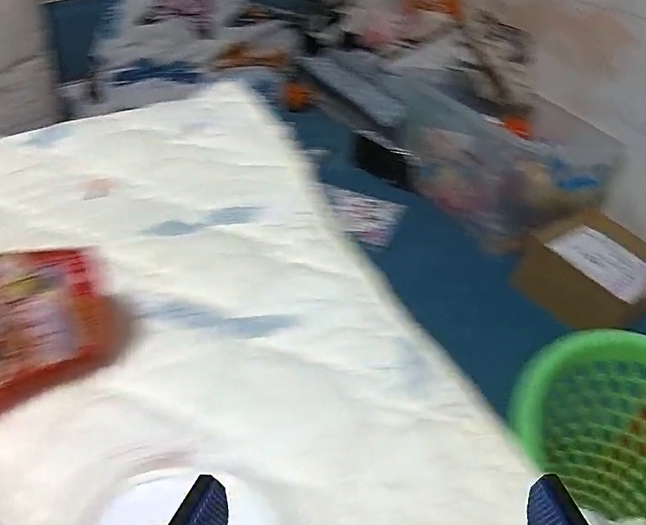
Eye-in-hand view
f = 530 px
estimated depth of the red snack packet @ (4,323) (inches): 8.1
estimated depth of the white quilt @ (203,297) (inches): 12.3
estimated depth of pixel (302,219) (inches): 15.4
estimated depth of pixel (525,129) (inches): 44.8
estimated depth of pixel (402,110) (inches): 45.2
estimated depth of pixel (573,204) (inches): 37.0
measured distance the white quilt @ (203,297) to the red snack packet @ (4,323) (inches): 5.1
